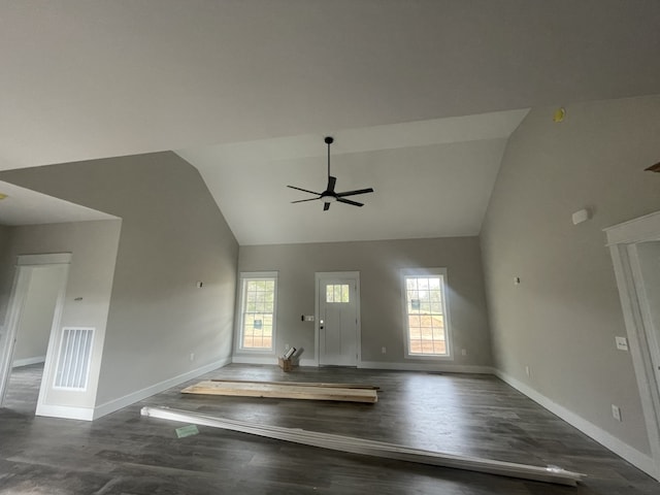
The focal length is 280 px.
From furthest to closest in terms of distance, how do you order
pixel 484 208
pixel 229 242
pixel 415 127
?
pixel 229 242 > pixel 484 208 > pixel 415 127

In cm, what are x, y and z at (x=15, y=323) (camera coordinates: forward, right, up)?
(395, -451, -109)

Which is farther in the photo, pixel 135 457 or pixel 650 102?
pixel 135 457

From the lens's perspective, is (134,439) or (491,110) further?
(134,439)

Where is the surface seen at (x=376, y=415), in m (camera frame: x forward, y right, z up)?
(3.57, 0.61, -2.17)

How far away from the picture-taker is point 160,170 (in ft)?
14.7

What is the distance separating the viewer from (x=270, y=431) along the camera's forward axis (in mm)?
2996

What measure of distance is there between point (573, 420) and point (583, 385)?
50 centimetres

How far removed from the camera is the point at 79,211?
11.5 feet

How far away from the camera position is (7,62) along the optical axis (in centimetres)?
126

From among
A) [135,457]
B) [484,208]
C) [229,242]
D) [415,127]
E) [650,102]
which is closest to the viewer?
[650,102]

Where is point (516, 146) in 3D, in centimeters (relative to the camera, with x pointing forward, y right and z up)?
(423, 286, 155)

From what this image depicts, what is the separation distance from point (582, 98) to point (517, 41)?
673mm

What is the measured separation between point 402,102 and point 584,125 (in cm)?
259

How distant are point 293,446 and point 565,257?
12.3 feet

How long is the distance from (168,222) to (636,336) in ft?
19.7

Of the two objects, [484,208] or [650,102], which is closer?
[650,102]

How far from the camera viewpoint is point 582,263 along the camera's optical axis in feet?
9.99

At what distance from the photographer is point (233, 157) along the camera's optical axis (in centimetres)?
507

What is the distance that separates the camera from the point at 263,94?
1.50 meters

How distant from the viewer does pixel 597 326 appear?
112 inches

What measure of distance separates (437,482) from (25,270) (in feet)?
19.2

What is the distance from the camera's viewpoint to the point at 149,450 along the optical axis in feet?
8.91
